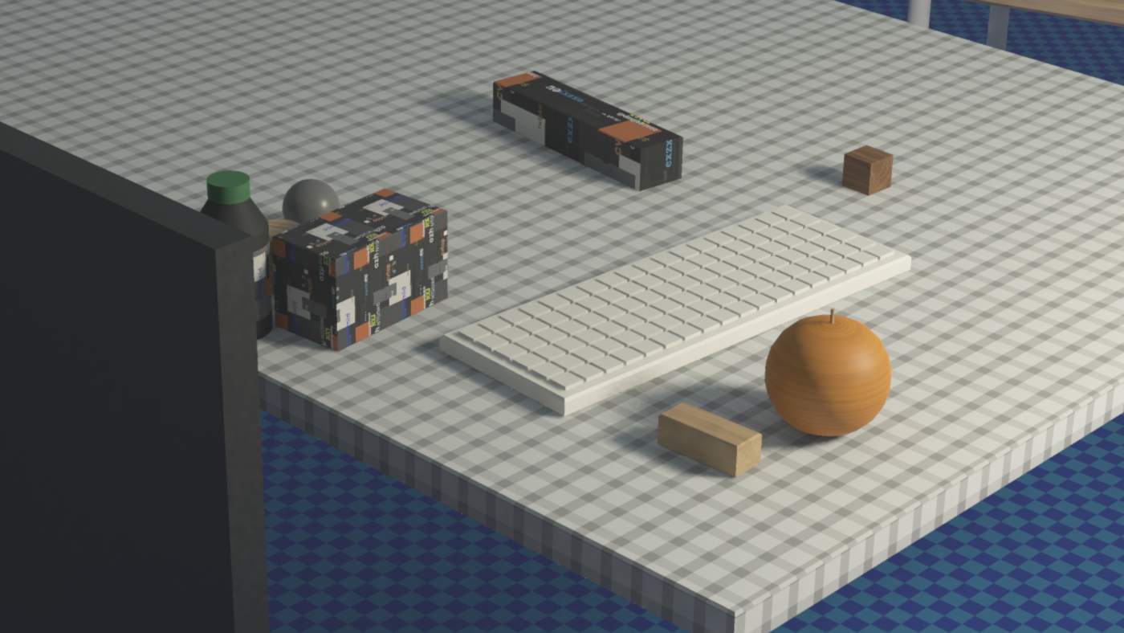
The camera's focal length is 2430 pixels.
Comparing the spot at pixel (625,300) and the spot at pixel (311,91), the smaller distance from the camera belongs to the spot at pixel (625,300).
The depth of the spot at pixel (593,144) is 2.0 m.
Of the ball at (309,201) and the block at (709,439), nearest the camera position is the block.
